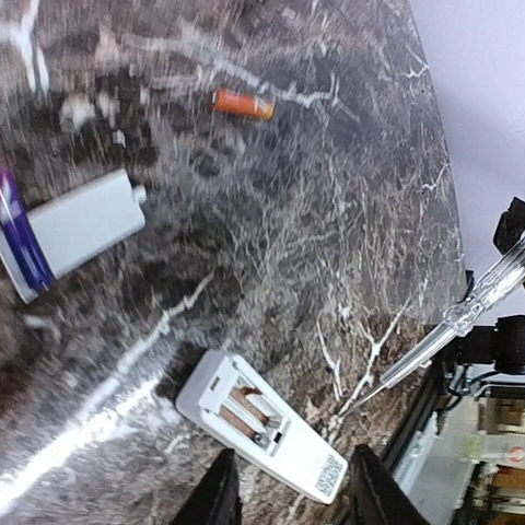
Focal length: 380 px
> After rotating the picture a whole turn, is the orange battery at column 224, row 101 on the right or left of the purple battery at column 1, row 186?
right
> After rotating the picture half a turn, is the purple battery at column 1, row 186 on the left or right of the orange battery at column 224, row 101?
right
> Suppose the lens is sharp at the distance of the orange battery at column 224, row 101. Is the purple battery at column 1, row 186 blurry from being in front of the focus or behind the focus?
in front of the focus
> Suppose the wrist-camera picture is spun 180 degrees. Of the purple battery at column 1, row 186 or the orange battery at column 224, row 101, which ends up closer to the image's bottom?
the orange battery
